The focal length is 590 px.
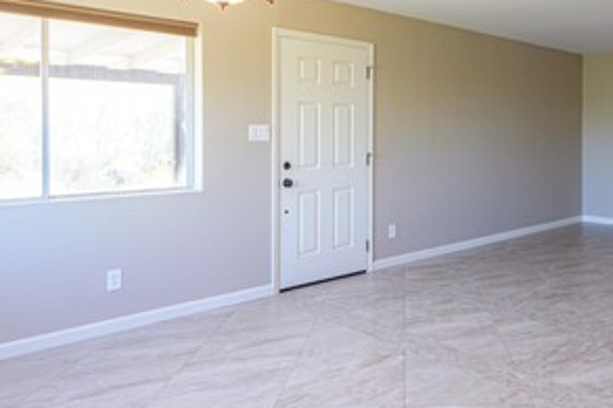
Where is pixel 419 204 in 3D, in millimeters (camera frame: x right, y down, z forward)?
(1169, -7, 5863)

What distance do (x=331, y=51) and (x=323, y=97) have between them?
41 cm

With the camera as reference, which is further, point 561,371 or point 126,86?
point 126,86

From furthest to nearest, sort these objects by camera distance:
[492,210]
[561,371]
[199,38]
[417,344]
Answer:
1. [492,210]
2. [199,38]
3. [417,344]
4. [561,371]

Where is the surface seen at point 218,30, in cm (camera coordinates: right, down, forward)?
(-61, -130, 445)

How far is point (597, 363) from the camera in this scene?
319 cm

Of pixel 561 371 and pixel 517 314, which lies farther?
pixel 517 314

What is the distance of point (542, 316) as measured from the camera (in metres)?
4.02

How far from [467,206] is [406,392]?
3.62 m

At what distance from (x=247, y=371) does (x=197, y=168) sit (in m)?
1.64

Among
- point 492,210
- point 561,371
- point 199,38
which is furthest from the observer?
point 492,210

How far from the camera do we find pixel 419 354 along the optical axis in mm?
3539

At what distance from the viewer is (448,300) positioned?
15.0 feet

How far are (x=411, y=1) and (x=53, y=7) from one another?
2.70 metres

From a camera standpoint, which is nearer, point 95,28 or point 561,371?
point 561,371

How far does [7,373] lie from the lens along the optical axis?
3737mm

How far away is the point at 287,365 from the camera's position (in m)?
3.55

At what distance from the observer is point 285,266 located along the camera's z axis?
5046mm

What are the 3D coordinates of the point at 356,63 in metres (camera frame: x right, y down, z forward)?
(0.48, -1.28, 5.23)

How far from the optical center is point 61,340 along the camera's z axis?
162 inches

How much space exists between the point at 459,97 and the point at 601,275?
7.67 ft

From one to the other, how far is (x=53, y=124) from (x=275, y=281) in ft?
6.48

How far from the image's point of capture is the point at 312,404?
303 cm
